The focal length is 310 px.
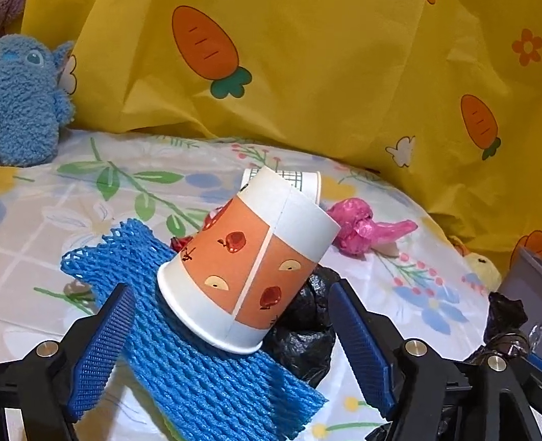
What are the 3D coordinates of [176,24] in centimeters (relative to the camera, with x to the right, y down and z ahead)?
(-12.5, -27.6, 36.0)

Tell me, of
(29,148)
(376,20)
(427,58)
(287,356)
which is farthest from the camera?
(427,58)

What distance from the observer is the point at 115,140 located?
0.36 m

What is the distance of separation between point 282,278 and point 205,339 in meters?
0.04

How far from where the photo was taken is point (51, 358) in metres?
0.06

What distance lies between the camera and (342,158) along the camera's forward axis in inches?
19.79

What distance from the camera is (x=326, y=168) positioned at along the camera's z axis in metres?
0.48

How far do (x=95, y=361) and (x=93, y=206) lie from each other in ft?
0.74

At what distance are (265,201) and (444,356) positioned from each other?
23.1 cm

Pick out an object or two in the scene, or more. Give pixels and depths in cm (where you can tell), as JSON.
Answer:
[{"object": "blue plush toy", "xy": [1, 108], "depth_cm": 22.7}, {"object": "blue foam net", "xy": [205, 368]}, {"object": "yellow carrot curtain", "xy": [287, 10], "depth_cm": 37.6}]

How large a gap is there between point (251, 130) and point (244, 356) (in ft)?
1.29

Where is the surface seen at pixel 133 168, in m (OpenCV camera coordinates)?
(-0.157, -0.060, 0.330)

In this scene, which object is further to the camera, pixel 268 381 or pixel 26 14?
pixel 26 14

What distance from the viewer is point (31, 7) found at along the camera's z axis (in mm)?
257

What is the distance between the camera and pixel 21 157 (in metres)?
0.25

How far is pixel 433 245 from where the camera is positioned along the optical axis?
0.40 m

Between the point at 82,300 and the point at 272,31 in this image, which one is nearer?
the point at 82,300

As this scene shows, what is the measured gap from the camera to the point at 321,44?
0.39 meters
